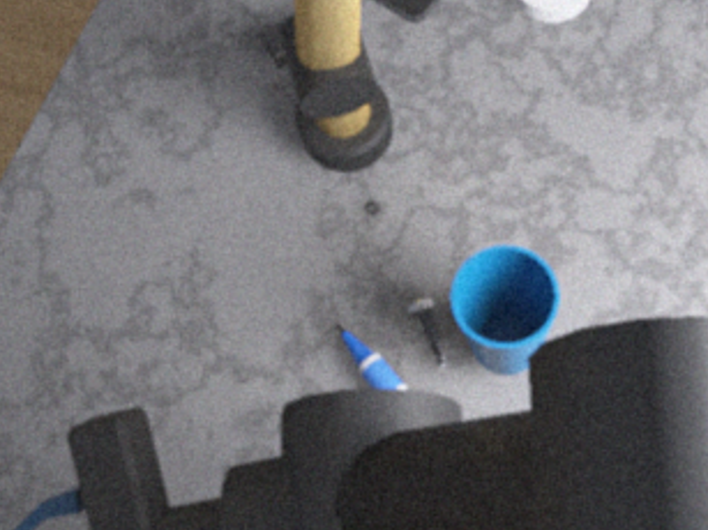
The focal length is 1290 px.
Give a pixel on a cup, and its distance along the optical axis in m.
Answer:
(506, 305), 0.923 m

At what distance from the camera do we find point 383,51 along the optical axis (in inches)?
40.23

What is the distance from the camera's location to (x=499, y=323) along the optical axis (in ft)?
3.06

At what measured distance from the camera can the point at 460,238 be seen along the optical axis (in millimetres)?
962

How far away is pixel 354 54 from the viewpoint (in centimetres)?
86.3

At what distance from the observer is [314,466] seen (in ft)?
2.14
